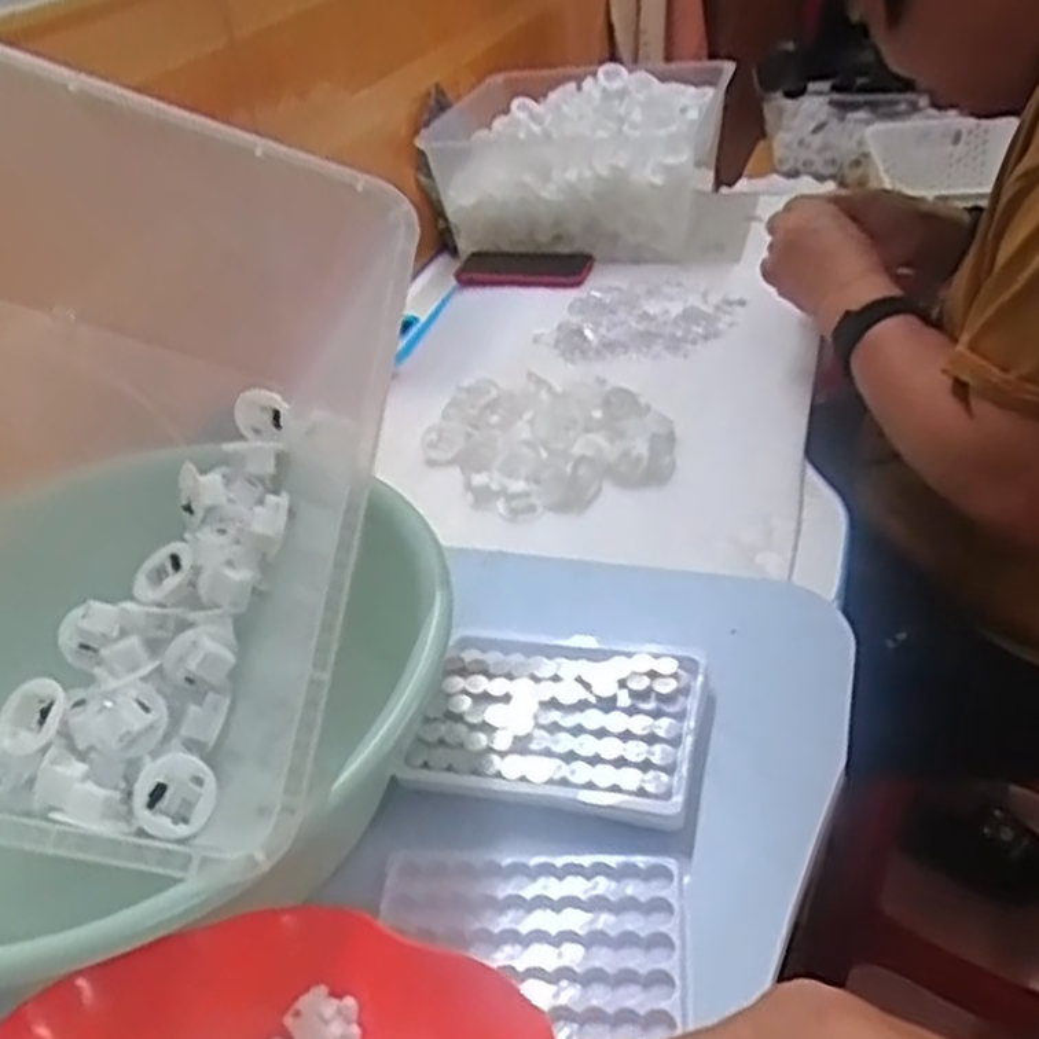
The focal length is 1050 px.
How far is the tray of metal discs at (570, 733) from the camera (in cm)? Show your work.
Edge pixels: (431, 702), (694, 747)
True size ≈ 12.5 cm
Size in pixels = √((694 − 431)² + (747 − 702)²) = 267 px
Depth = focal length × true size ÷ size in pixels = 1050 × 12.5 ÷ 267 = 49.2 cm
